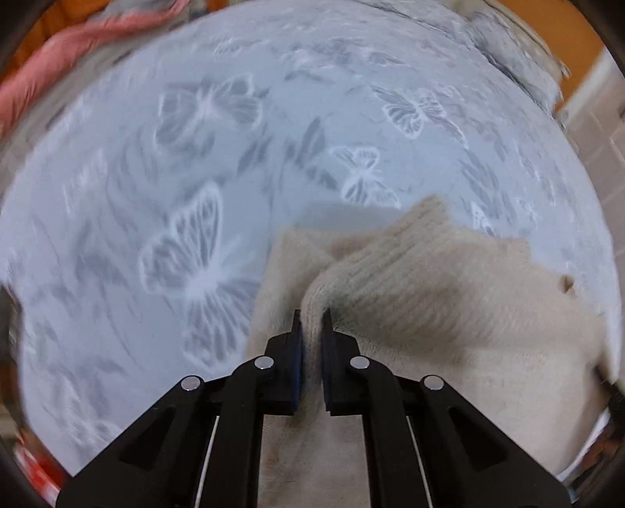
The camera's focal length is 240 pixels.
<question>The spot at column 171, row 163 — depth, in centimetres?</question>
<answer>Approx. 16.7 cm.</answer>
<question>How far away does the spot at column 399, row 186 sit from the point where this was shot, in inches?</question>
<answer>Approx. 7.6 in.</answer>
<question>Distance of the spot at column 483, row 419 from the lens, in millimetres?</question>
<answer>Approx. 44 mm.</answer>
